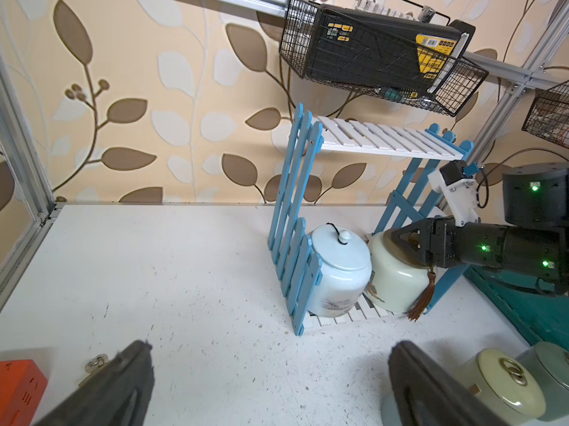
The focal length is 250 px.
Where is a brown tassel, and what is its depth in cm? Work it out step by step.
Position in the image: (421, 303)
Edge pixels: (412, 320), (435, 274)
Size in the image = sqrt((435 - 412)^2 + (320 - 274)^2) = 51 px
Real size: about 9.4 cm
Distance = focal length * real size / size in the image = 250 * 9.4 / 51 = 46.1 cm
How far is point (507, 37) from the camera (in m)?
0.630
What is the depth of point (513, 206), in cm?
30.1
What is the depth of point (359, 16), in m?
0.351
